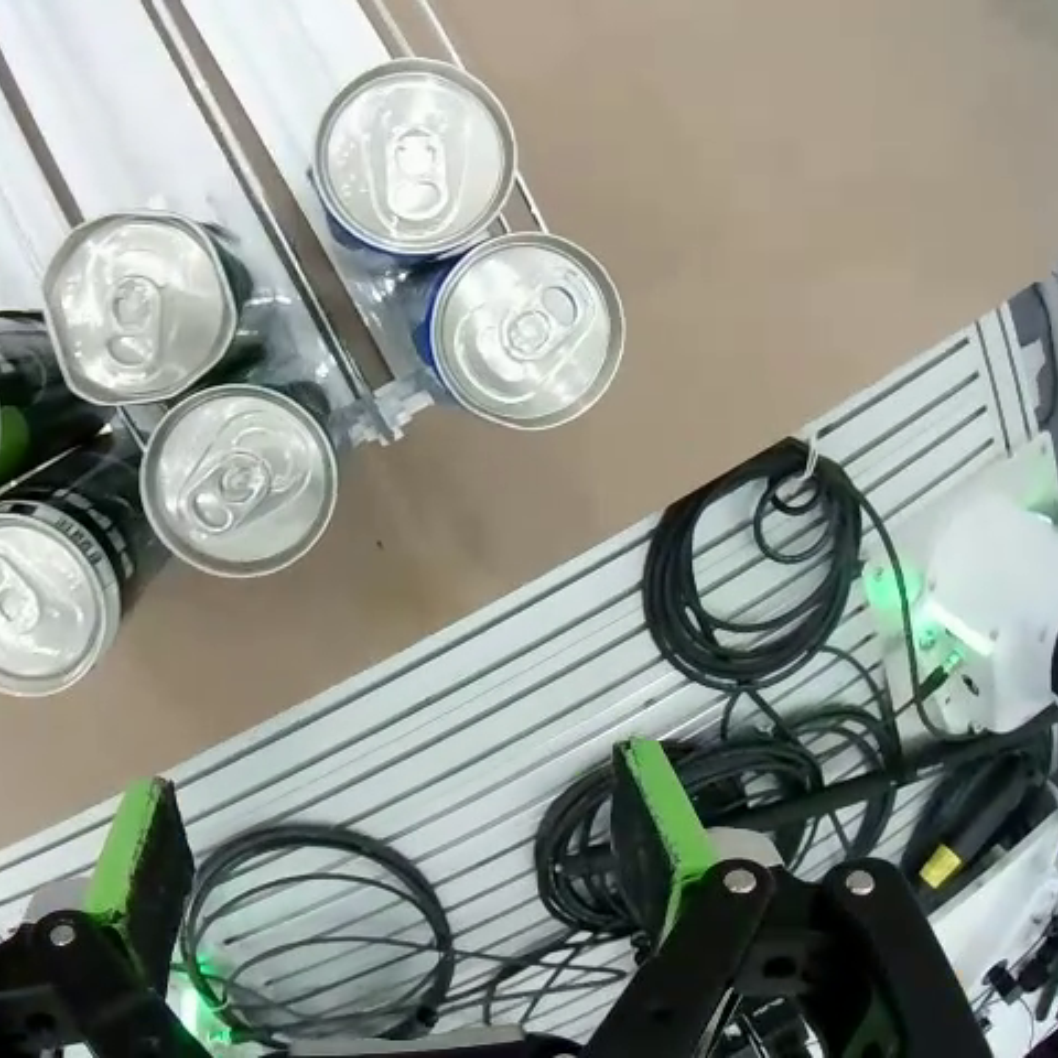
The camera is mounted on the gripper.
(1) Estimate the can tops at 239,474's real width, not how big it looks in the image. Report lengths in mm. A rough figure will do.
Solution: about 51mm
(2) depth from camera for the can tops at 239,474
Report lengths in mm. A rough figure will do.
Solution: about 202mm
